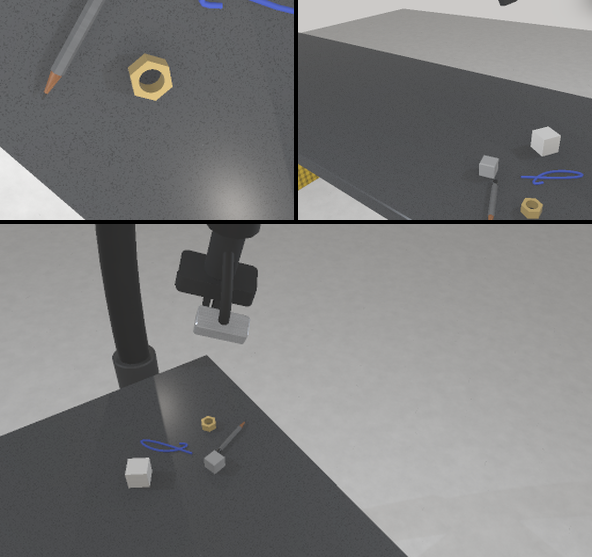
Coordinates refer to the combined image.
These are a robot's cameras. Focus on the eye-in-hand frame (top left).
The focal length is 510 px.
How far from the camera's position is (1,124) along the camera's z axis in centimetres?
35.4

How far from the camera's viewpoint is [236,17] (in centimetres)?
34.3

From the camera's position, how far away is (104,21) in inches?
13.07

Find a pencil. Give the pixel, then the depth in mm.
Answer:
(81,27), 323 mm

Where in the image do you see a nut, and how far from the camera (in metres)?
(154,87), 0.350 metres

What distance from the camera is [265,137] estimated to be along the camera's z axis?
15.45 inches

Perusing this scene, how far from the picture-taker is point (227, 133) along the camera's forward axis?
0.385 metres
